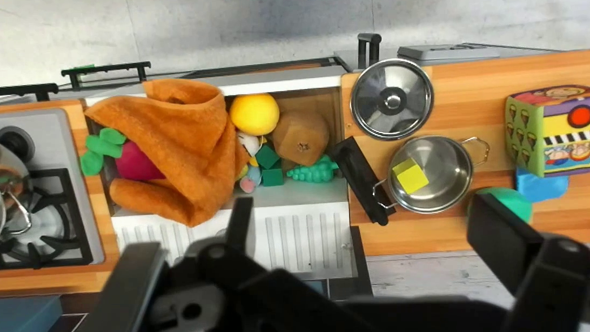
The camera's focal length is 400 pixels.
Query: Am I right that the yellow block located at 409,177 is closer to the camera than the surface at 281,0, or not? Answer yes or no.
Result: yes
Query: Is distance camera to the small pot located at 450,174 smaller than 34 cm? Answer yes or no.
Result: no
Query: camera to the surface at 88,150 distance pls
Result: around 0.516 m
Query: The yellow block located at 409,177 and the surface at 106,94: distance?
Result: around 0.394 m
